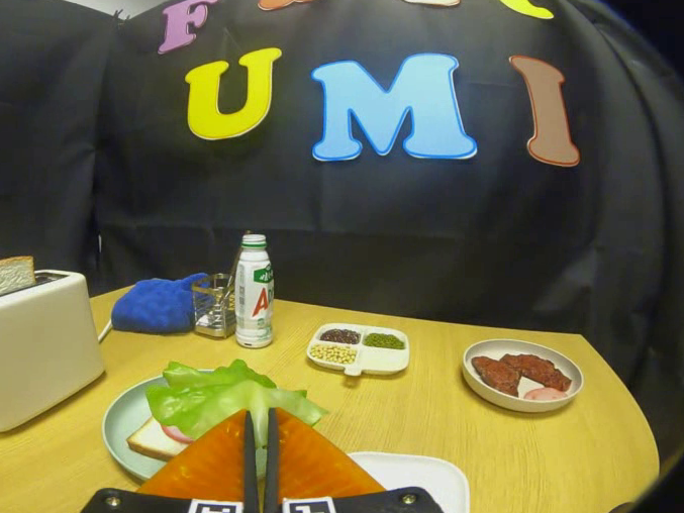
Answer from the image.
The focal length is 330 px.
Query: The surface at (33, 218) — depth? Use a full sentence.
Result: The estimated depth of the surface at (33, 218) from the camera is 709mm.
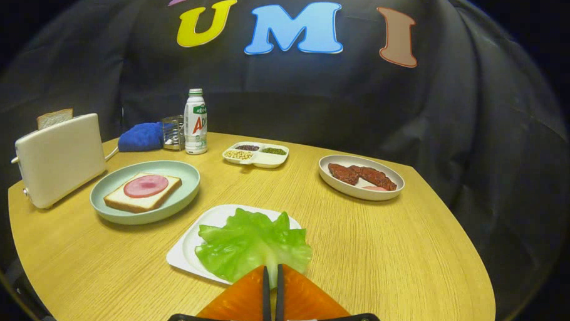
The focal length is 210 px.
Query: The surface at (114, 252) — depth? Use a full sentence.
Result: The estimated depth of the surface at (114, 252) from the camera is 153mm.
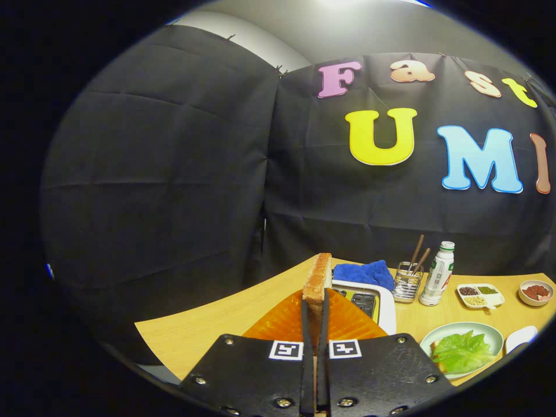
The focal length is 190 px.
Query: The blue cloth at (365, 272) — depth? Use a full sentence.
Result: The estimated depth of the blue cloth at (365, 272) from the camera is 430mm.
